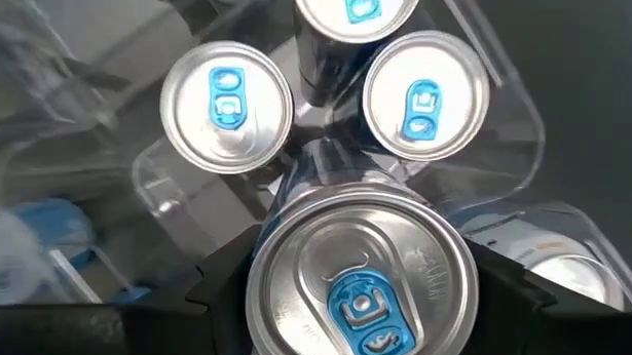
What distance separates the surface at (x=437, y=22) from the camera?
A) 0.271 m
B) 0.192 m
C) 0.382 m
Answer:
A
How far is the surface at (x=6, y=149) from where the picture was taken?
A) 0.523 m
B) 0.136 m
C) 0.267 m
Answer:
C
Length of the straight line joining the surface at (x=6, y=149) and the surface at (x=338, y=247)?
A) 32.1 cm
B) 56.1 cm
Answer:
A
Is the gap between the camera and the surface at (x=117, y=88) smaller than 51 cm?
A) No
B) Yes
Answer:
B
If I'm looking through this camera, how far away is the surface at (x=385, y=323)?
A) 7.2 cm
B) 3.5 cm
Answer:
A
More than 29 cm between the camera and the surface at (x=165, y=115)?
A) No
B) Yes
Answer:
A
